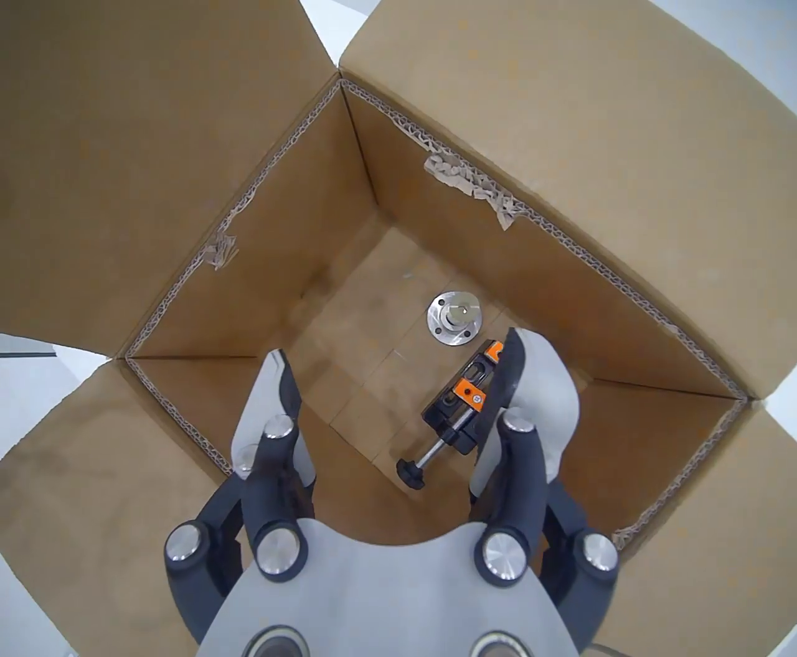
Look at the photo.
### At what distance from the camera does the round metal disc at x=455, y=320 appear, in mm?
314 mm.

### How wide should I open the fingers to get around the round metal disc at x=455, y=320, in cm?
5.7 cm.

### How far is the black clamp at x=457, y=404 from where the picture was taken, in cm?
29.2 cm.

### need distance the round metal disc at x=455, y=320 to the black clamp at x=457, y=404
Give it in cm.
8.4 cm.

